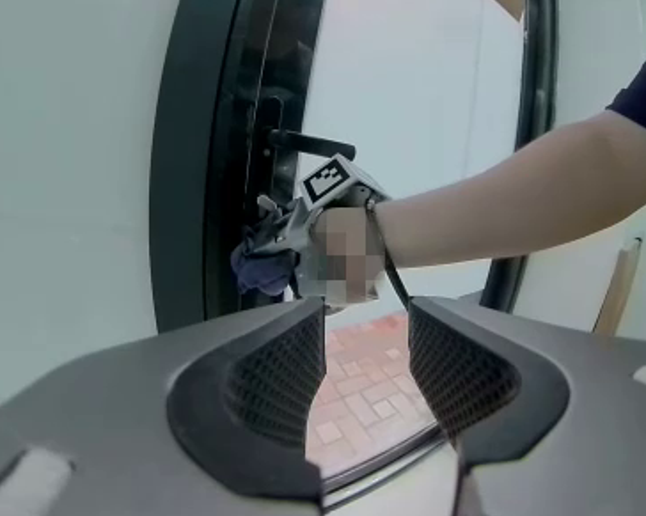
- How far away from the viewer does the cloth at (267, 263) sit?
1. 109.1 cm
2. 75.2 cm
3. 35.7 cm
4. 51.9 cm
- 3.
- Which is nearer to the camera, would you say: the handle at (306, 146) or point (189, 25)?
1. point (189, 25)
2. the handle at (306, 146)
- 1.
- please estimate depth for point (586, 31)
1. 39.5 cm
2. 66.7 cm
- 1.
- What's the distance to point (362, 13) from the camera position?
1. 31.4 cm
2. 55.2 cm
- 1.
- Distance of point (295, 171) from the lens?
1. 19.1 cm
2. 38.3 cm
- 2.
